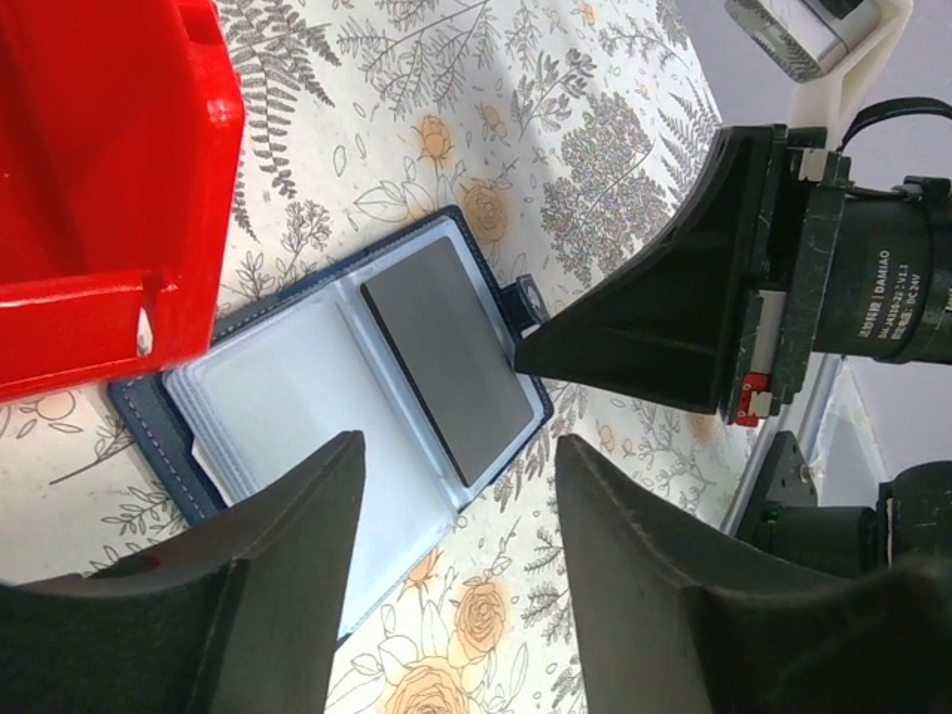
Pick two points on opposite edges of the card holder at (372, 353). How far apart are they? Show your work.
Actual span: about 10.1 cm
Edge pixels: (290, 286), (438, 541)
Span in pixels = sqrt((438 - 290)^2 + (541 - 286)^2) = 295 px
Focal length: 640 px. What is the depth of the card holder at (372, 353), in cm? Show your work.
Distance = focal length * actual span / span in pixels = 640 * 10.1 / 295 = 21.9 cm
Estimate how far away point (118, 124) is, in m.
0.136
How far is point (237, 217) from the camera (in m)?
0.204
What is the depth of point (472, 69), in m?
0.302
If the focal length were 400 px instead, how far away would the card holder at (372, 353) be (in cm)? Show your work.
Distance = focal length * actual span / span in pixels = 400 * 10.1 / 295 = 13.7 cm
